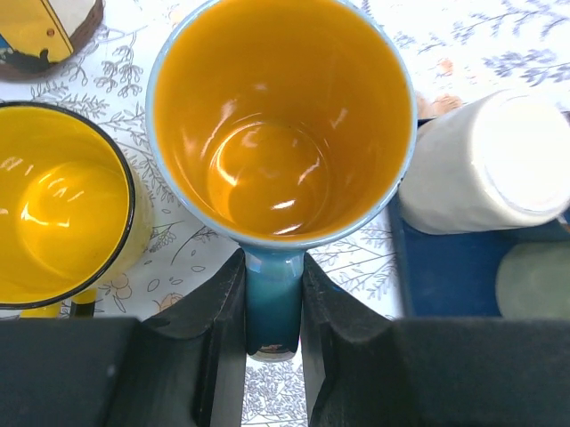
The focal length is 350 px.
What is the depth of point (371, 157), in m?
0.13
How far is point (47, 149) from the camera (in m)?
0.19
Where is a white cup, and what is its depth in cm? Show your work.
Location: (490, 169)
Edges: (479, 100), (490, 230)
Span in pixels = √((490 - 479)² + (230 - 100)²) = 130 px
Physical span ≈ 7.7 cm
Depth = focal length × physical span / span in pixels = 350 × 7.7 / 130 = 20.7 cm
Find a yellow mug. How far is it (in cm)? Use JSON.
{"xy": [76, 211], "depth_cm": 22.0}
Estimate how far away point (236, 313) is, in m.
0.09
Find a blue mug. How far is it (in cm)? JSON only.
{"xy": [281, 113], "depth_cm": 15.7}
